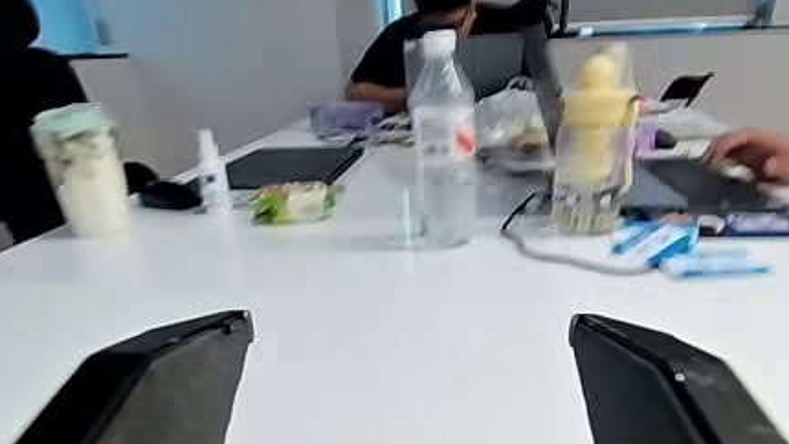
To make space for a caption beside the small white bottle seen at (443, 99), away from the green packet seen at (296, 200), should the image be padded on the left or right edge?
right
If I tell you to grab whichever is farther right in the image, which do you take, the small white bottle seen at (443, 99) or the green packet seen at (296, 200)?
the small white bottle
